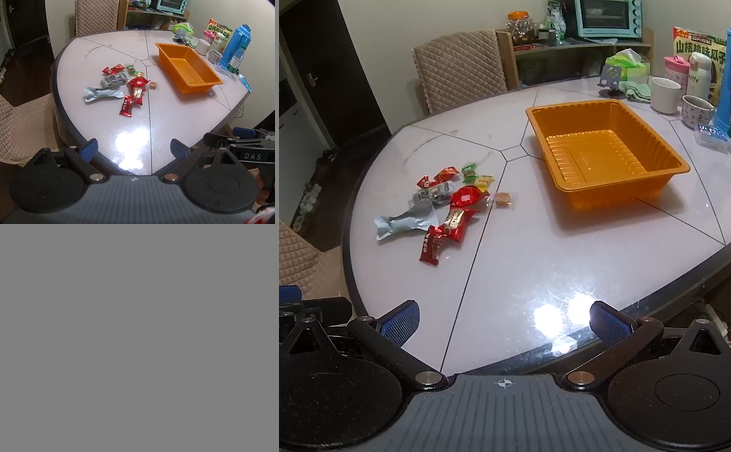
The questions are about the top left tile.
The distance between the lens and the orange plastic tray at x=187, y=67 is 0.55 metres.
From the viewpoint of this photo, the pale table at x=171, y=112 is 0.39 metres away.
Between the silvery pouch at x=103, y=92 and the small brown cube at x=153, y=85, the nearer to the camera turns out to be the silvery pouch.
The spot at pixel x=139, y=71 has a depth from the camera of 0.47 metres.
Between the spot at pixel x=139, y=71 and the orange plastic tray at x=187, y=67, the distance is 0.25 metres.
